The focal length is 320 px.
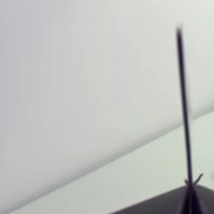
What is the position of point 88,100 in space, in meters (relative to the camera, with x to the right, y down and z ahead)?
(-0.047, -0.015, 0.775)

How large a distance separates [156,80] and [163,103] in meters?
0.076

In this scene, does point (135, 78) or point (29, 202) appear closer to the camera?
point (29, 202)

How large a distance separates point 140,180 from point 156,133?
8.46 inches

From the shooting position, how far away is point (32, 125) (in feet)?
2.363

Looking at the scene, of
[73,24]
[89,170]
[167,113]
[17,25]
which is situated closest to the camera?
[17,25]

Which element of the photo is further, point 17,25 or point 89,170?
point 89,170

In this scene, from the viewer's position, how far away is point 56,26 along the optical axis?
69.8cm

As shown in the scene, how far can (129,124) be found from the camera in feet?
2.780

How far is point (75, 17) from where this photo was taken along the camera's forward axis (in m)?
0.714

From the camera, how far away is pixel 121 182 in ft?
2.367

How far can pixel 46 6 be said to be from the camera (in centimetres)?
67.6

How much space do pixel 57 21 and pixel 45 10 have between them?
4.0 cm

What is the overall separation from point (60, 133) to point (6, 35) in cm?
26.5

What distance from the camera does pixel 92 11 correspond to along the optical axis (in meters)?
0.729

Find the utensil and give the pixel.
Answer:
(181, 103)

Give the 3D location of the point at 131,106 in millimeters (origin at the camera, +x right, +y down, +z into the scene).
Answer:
(64, -2, 838)

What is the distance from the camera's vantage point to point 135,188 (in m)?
0.689
